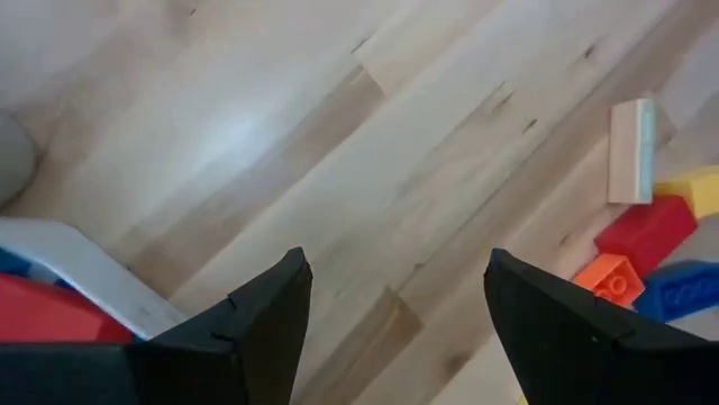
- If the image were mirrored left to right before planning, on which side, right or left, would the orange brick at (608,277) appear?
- left
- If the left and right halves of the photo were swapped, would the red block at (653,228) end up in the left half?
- yes
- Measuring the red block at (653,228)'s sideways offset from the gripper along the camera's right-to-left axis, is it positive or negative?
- negative
